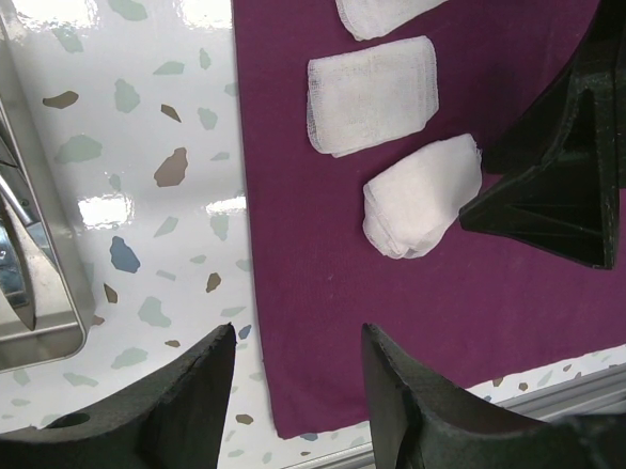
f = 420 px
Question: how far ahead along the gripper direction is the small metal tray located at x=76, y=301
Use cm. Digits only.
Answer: 3.6

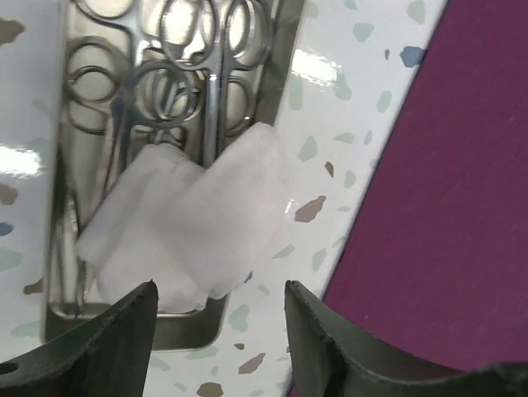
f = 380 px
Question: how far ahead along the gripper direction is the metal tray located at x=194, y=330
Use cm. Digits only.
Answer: 1.8

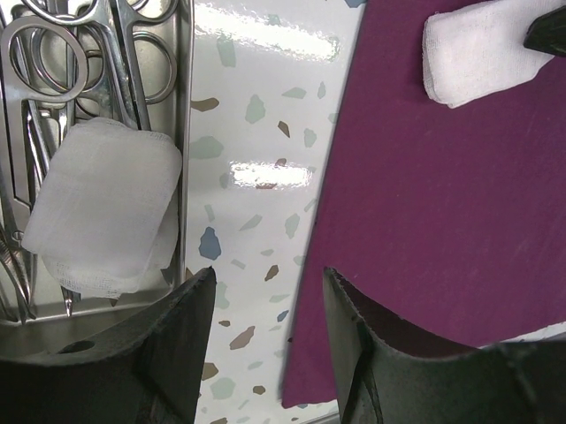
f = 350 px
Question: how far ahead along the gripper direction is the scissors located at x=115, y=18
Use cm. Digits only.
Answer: 5.7

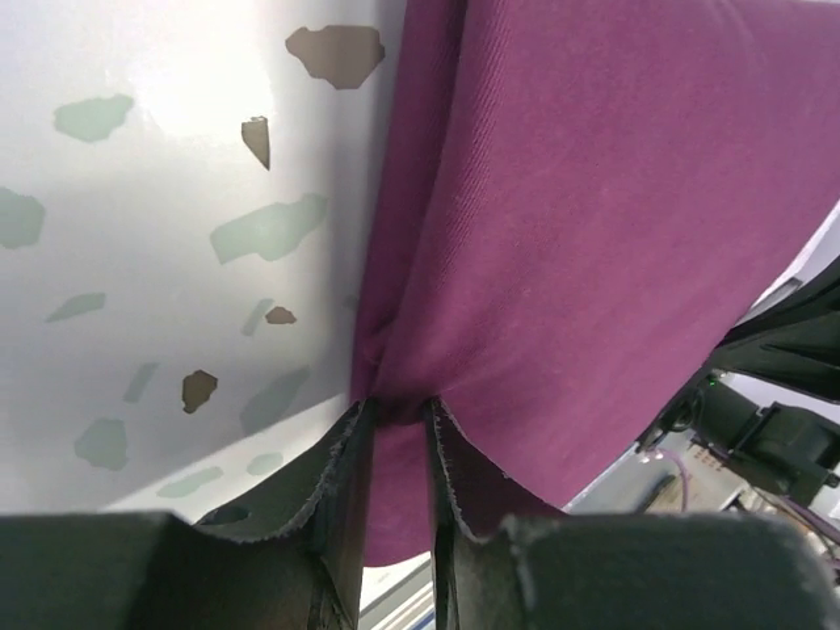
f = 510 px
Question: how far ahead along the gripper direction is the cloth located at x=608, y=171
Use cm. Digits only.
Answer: 4.0

